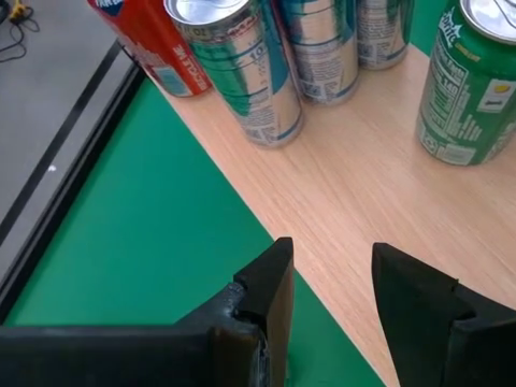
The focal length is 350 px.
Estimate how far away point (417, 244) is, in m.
0.243
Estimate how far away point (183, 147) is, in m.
0.479
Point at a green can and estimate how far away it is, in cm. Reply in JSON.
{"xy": [509, 41], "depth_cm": 14.8}
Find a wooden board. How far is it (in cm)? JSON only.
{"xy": [511, 221], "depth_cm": 23.6}
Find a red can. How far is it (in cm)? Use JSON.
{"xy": [138, 19], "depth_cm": 23.4}
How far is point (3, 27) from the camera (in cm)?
206.1
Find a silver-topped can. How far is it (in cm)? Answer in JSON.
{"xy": [229, 30], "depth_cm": 17.5}
